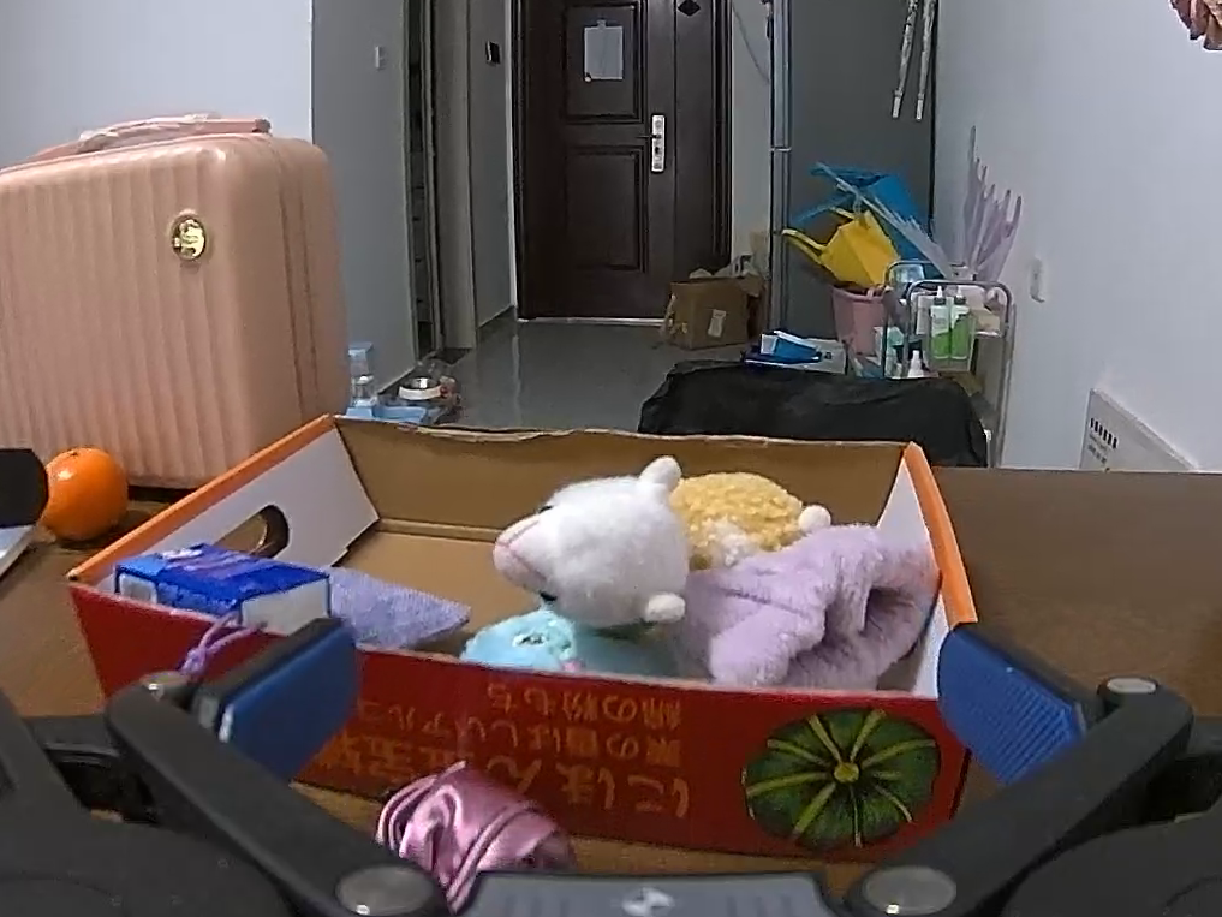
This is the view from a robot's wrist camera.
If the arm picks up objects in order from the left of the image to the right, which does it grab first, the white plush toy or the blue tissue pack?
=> the blue tissue pack
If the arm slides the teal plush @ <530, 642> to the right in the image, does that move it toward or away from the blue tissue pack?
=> away from
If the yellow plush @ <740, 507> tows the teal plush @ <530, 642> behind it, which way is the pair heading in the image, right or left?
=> right
